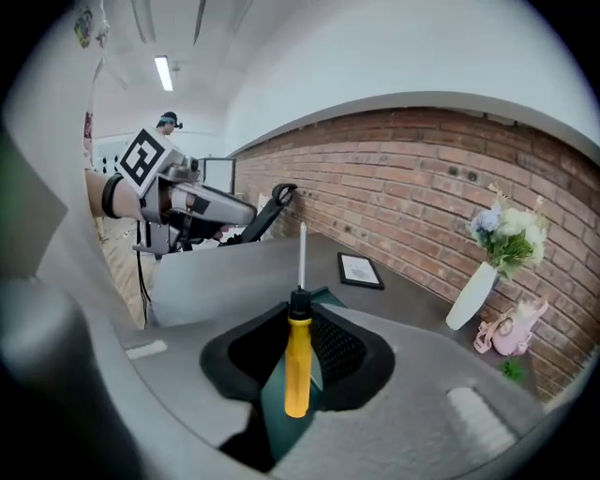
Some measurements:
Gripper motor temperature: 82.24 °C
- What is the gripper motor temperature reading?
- 82.24 °C
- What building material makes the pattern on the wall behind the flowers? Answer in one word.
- Brick
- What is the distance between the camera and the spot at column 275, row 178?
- 123.1 cm
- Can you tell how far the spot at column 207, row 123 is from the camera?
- 251.8 cm
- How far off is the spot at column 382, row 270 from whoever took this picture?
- 53.2 cm
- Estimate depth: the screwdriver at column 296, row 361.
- 9.7 cm
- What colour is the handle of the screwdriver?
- The screwdriver's handle is yellow with a black part near the shaft.
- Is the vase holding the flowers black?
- No, the vase holding the flowers is white.
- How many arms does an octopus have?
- Eight arms
